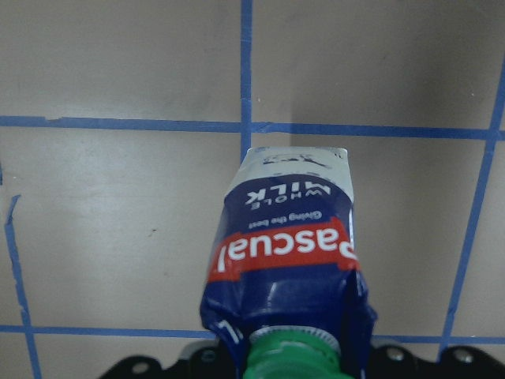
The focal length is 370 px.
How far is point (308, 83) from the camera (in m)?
0.337
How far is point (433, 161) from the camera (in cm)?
36.0
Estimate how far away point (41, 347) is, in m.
0.430
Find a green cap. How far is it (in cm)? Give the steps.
Location: (282, 354)
Edge pixels: (248, 354), (336, 354)
Size in the image = 336 - 248 = 88 px
Real size ≈ 2.7 cm
Depth = focal length × real size / size in the image = 370 × 2.7 / 88 = 11.4 cm
